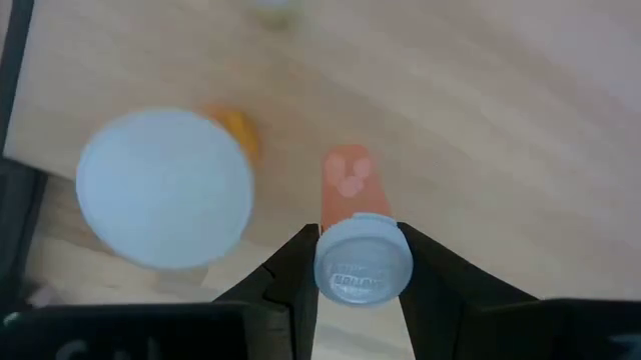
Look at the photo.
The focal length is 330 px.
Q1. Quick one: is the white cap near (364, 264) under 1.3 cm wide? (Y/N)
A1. N.

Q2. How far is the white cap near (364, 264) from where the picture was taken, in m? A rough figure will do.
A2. Roughly 0.08 m.

